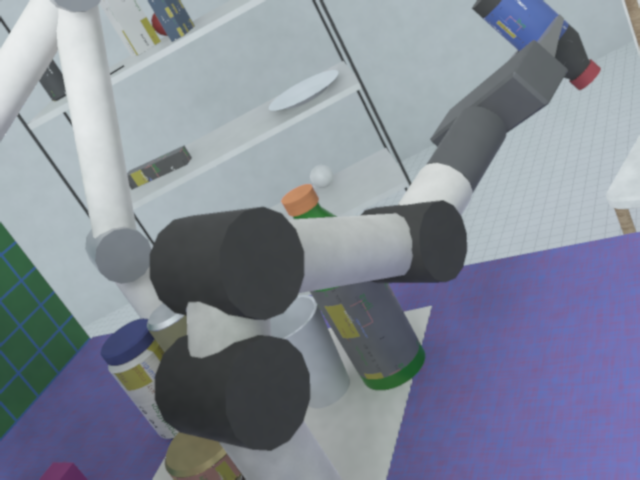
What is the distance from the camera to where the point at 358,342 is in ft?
2.155

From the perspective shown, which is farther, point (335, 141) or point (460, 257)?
point (335, 141)

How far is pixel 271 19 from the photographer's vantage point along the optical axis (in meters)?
3.294

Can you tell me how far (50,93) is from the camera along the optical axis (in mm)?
1858

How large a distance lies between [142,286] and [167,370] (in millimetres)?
429

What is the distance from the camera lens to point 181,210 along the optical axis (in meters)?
3.599

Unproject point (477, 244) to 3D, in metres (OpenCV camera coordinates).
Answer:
(0.563, 0.016, 2.624)

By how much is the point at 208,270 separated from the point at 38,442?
64.3 cm

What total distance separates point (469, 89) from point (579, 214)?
1234 mm

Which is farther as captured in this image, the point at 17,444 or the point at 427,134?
the point at 427,134

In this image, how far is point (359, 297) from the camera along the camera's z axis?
63.6 cm

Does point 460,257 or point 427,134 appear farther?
point 427,134

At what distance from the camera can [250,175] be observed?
3.568 metres

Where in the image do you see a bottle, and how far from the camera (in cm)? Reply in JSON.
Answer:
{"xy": [532, 25], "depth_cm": 71.3}

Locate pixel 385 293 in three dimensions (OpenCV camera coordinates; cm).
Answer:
(5.8, 4.8, 65.3)

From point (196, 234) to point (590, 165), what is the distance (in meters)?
2.545

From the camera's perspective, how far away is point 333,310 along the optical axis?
64.5 centimetres

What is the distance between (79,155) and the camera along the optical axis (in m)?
0.813
